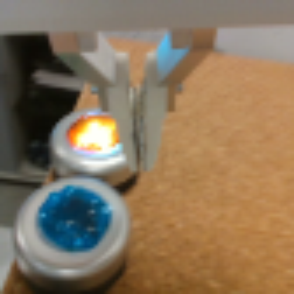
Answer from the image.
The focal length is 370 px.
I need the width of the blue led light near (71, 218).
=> 44 mm
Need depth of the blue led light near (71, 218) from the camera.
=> 229 mm
